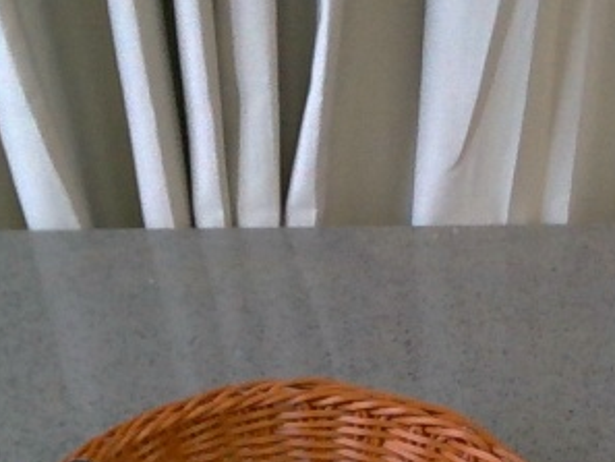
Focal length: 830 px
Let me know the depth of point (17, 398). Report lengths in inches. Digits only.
19.6
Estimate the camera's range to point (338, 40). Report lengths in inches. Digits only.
22.7
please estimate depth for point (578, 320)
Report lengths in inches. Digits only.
20.9
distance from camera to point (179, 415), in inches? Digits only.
14.8
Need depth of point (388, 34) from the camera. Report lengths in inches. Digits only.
23.4
